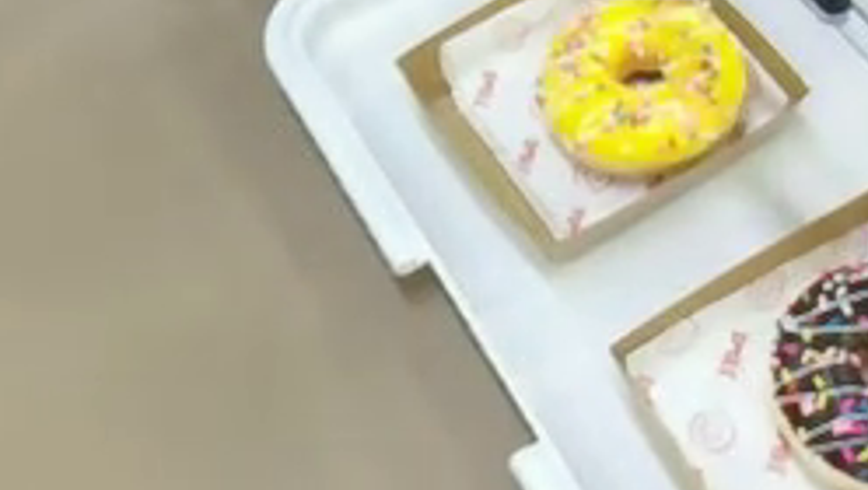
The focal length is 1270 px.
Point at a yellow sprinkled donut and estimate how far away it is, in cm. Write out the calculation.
Pixel: (642, 85)
Edges: (540, 87), (743, 87)
Span in pixels = 743 - 540 = 203 px
Physical span ≈ 9.2 cm
Distance from the camera = focal length · physical span / span in pixels = 1270 · 9.2 / 203 = 57.6 cm
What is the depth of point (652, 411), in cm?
48.7
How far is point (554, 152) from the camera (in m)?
0.567
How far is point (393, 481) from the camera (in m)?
0.516
